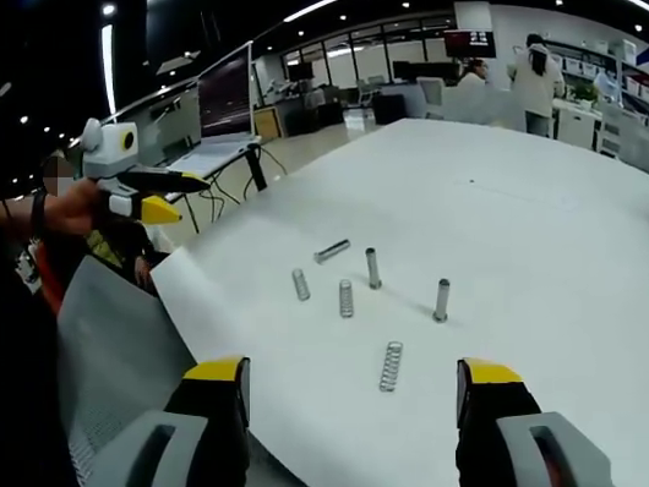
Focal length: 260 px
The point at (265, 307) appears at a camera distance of 34.0 centimetres.
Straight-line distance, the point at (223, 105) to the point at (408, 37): 532.2 centimetres.
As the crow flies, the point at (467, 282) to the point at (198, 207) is 298.0 centimetres.
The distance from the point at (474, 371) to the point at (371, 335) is 19.3 centimetres.
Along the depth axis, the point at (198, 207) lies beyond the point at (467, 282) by 244.7 centimetres.
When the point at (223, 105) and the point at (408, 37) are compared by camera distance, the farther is the point at (408, 37).
